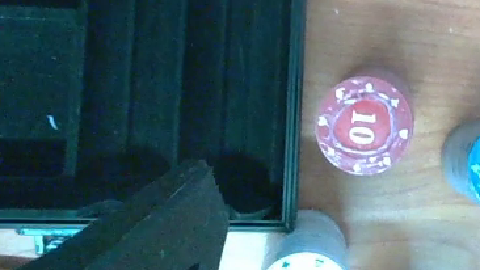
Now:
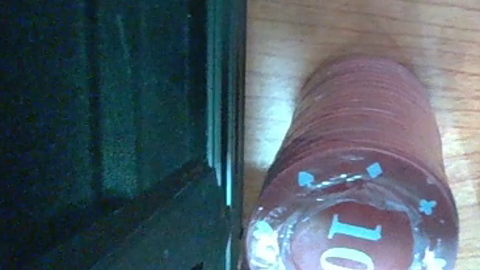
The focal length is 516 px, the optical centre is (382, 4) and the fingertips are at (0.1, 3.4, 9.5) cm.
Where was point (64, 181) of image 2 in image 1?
[207, 138]
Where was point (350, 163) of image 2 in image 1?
[357, 83]
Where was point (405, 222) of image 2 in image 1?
[386, 111]
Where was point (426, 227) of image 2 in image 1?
[391, 113]
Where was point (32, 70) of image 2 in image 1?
[197, 74]
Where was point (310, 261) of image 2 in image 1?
[344, 135]
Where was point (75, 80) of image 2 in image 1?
[216, 82]
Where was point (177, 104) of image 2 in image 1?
[269, 93]
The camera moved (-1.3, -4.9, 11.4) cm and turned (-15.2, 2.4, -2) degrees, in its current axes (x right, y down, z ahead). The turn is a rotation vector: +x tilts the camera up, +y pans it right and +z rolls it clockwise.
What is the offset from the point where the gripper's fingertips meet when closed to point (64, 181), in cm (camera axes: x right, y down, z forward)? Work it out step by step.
Same point in image 1: (207, 138)
Lens distortion: small
Without the rotation = (207, 138) rotated by (15.2, -2.4, 2) degrees = (186, -7)
Shift in y = -7 - 181 = -188 px
Pixels from centre = -7 - 4 = -11 px
Depth = (focal length * move down - pixels from centre * move ahead) / shift = (516 * (-4.9) - (-11) * 11.4) / (-188) = (-2528.4 - (-125.4)) / (-188) = -2403 / (-188) = 12.8 cm
Right of the camera ≈ -8.0 cm
Down from the camera ≈ 4.5 cm
Offset = (right, down, depth) - fingertips = (-8.0, 4.5, 12.8) - (0.1, 3.4, 9.5) = (-8.1, 1.1, 3.3) cm
Is that point where the fingertips would close? no
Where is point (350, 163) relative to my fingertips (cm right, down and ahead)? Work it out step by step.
Same point in image 1: (357, 83)
Lens distortion: small
Without the rotation = (357, 83) rotated by (15.2, -2.4, 2) degrees = (335, -56)
Shift in y = -56 - 163 = -219 px
Pixels from centre = -56 - 4 = -60 px
Depth = (focal length * move down - pixels from centre * move ahead) / shift = (516 * (-4.9) - (-60) * 11.4) / (-219) = (-2528.4 - (-684)) / (-219) = -1844.4 / (-219) = 8.4 cm
Right of the camera = (x - centre x) * depth / focal length = (350 - 382) * 8.4 / 516 = -0.5 cm
Down from the camera = (y - centre y) * depth / focal length = (163 - 4) * 8.4 / 516 = 2.6 cm
Offset = (right, down, depth) - fingertips = (-0.5, 2.6, 8.4) - (0.1, 3.4, 9.5) = (-0.6, -0.8, -1.1) cm
Is that point where the fingertips would close? maybe
